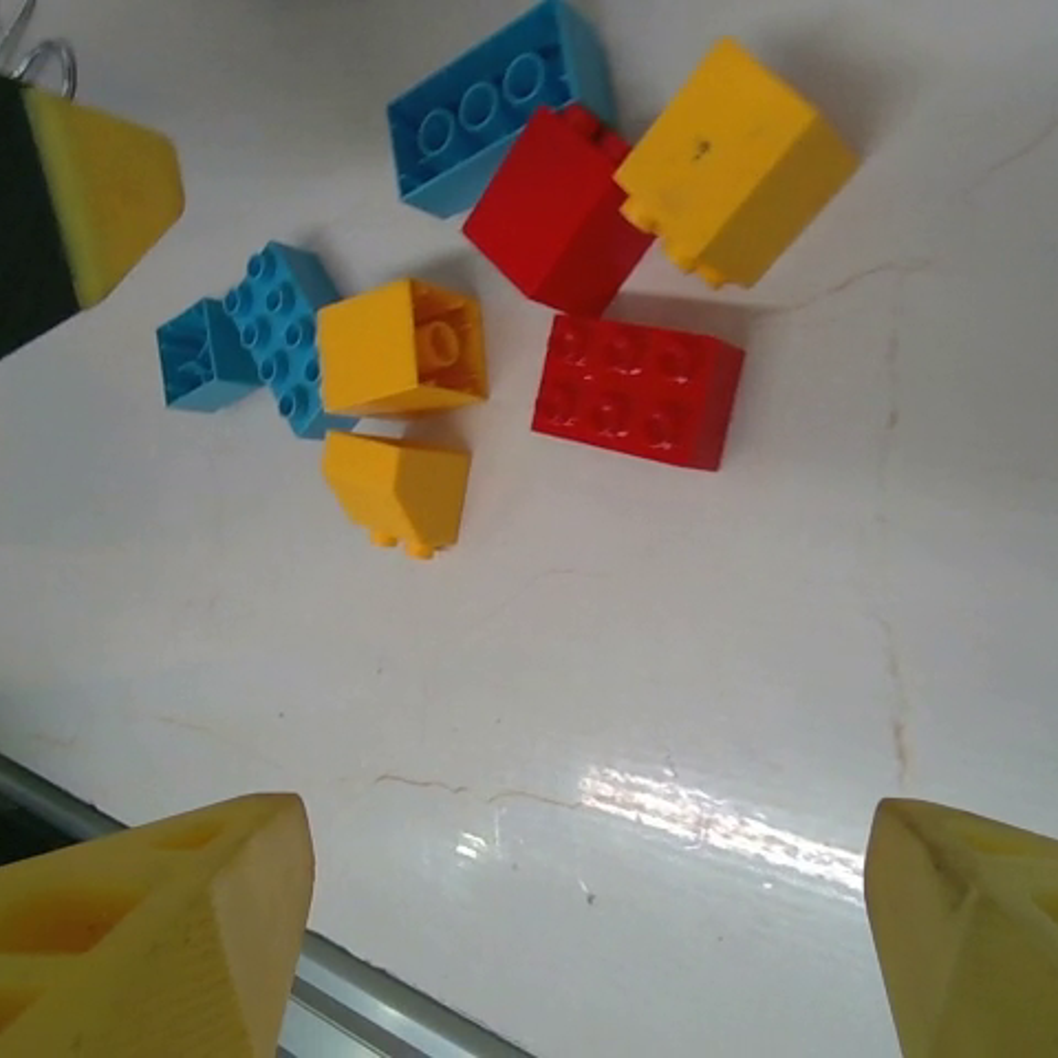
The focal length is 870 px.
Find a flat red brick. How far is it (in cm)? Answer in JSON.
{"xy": [635, 389], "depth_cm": 21.4}
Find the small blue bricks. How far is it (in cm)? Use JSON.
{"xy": [250, 331], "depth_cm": 29.5}
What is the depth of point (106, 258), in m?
0.150
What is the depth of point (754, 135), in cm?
18.4
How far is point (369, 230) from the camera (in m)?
0.292
